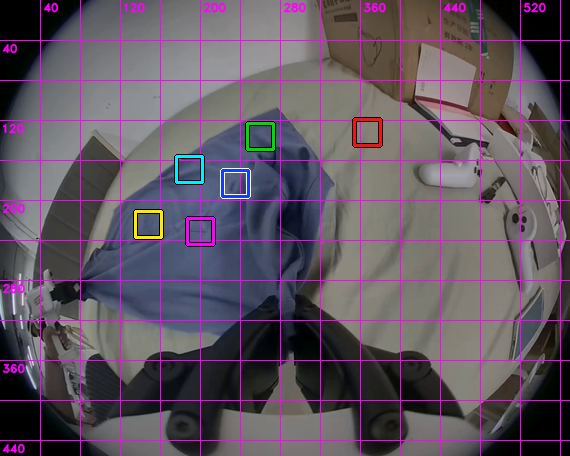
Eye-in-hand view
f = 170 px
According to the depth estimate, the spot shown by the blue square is 24.1 cm from the camera.
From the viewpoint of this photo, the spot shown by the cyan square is 29.2 cm away.
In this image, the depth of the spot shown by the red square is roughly 22.7 cm.
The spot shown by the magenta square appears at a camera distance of 23.0 cm.
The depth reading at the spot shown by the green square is 26.8 cm.
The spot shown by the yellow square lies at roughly 27.1 cm from the camera.
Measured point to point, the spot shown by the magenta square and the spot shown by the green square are 18.9 cm apart.
